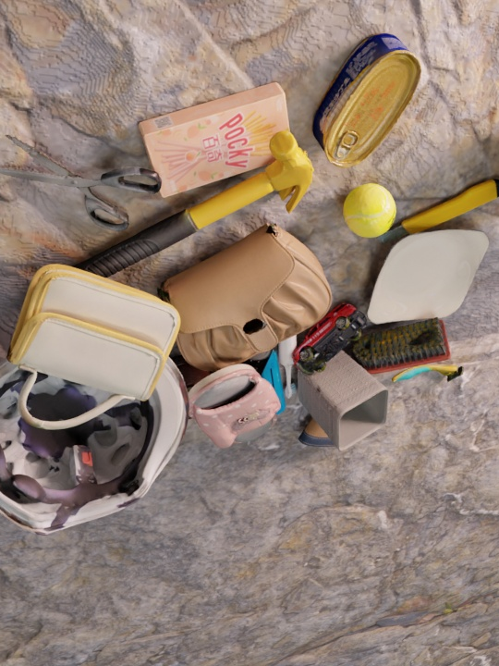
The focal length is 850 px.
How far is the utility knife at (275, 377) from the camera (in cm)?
123.8
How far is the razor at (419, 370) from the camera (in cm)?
136.6
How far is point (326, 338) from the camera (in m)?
1.17
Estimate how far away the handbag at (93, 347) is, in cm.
93.4
